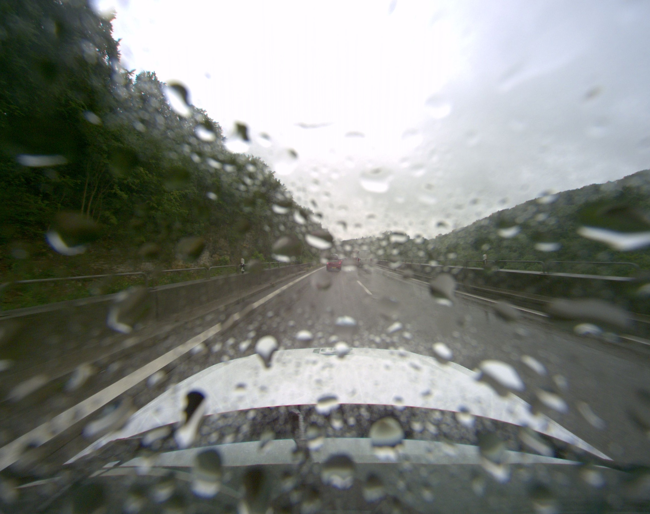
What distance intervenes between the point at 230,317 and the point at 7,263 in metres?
16.8

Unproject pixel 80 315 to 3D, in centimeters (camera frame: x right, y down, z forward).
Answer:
(-387, 92, 379)

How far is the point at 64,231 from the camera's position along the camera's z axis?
17.9 meters

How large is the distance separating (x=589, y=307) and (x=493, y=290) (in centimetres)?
342

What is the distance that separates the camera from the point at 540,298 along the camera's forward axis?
24.1ft

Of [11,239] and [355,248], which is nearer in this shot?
[11,239]

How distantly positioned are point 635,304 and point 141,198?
30.8 metres

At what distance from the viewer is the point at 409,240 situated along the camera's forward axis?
213 feet

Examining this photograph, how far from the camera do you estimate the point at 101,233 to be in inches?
741

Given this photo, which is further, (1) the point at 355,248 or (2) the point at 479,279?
(1) the point at 355,248

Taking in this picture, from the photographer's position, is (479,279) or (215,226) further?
(215,226)

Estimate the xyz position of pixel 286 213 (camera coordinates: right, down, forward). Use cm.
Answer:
(-890, -843, 4992)

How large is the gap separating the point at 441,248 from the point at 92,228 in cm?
3096

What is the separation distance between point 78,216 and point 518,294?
2786cm

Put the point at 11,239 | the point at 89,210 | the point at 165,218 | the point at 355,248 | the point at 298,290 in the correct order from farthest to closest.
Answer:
the point at 355,248 → the point at 165,218 → the point at 89,210 → the point at 11,239 → the point at 298,290

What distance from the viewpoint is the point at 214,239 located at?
1046 inches

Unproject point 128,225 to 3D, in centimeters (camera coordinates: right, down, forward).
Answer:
(-1788, -266, 2163)

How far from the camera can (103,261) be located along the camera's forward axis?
18.0 m

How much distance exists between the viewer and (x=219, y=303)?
296 inches

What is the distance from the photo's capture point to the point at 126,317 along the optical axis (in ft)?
15.0

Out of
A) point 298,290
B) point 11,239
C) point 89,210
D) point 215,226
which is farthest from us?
point 215,226

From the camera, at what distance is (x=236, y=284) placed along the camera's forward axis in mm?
9876

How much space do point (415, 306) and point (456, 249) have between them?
21145 millimetres
